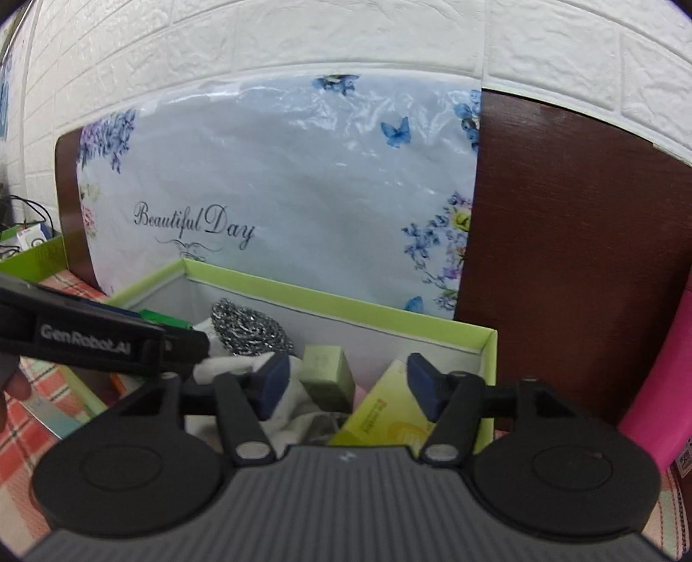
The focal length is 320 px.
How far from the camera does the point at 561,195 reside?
6.21 inches

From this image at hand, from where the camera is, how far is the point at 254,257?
0.251 m

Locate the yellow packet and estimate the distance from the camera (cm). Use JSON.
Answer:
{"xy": [389, 415], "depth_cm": 14.8}

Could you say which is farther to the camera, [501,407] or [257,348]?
[257,348]

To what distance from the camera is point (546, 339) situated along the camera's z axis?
192mm

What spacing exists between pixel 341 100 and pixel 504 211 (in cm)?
12.4

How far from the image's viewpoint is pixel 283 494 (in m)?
0.045

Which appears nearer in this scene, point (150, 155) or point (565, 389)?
point (565, 389)

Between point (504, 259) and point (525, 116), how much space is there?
0.090 metres

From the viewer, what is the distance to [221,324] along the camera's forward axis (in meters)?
0.217

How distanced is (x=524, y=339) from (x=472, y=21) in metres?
0.223

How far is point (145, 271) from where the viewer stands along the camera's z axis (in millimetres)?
320

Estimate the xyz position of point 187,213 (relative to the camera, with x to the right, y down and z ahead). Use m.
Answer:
(-0.146, -0.063, 0.263)

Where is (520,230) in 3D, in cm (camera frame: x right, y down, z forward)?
(10.6, -3.2, 17.5)

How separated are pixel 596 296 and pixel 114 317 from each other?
260 mm

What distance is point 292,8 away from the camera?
0.600 ft

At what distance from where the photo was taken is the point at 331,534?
3.7 cm
